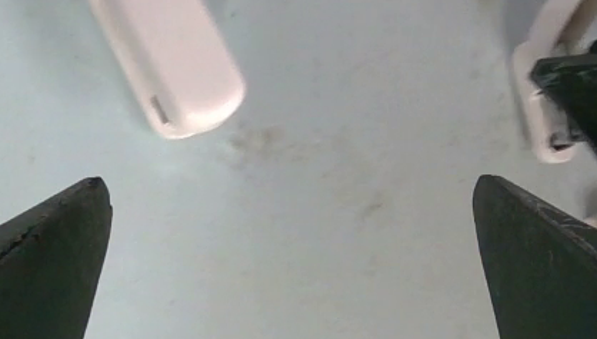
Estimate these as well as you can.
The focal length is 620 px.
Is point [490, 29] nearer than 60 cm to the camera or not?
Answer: Yes
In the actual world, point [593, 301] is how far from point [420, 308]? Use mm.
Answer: 221 mm
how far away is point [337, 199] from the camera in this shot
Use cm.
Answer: 28.6 cm
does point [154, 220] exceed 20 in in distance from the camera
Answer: No
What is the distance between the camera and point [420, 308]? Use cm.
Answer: 30.7 cm
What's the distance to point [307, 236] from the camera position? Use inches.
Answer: 11.1 in
